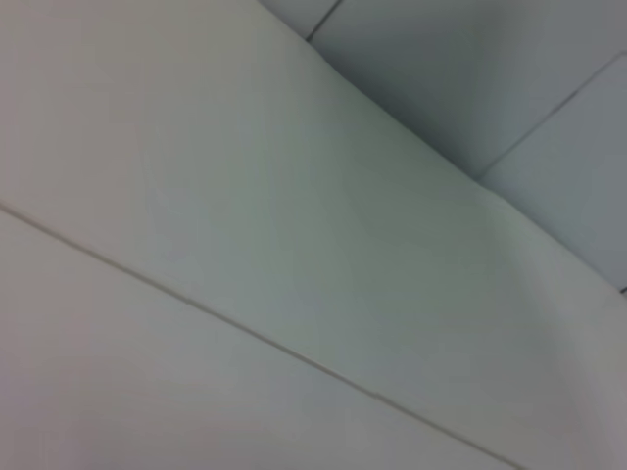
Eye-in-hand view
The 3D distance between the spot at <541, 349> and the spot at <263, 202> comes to 34 cm.
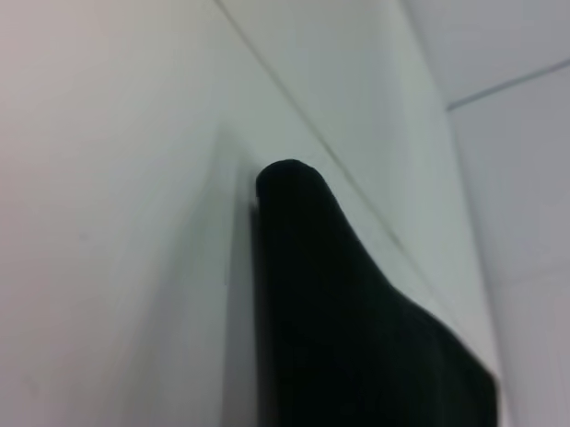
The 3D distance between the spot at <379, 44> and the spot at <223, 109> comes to 43 cm.
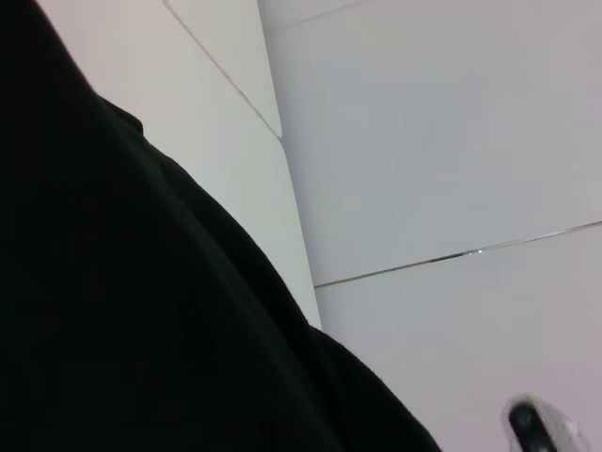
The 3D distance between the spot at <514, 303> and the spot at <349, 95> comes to 33 cm.
